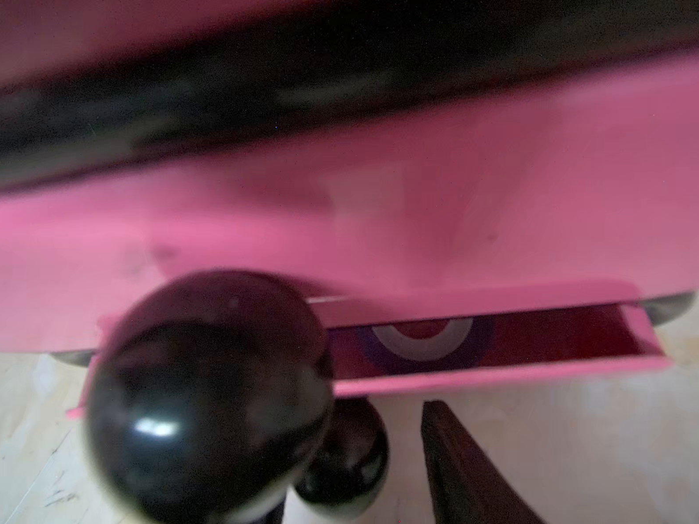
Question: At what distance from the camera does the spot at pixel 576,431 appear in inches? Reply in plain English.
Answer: The distance between the lens and the spot at pixel 576,431 is 4.3 inches.

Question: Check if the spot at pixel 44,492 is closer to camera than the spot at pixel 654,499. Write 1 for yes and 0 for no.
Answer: 0

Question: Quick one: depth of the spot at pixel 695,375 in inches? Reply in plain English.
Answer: In camera coordinates, the spot at pixel 695,375 has a depth of 4.2 inches.

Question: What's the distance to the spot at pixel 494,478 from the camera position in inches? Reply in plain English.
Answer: In camera coordinates, the spot at pixel 494,478 has a depth of 2.6 inches.

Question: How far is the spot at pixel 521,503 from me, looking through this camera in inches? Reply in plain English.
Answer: In camera coordinates, the spot at pixel 521,503 has a depth of 2.4 inches.

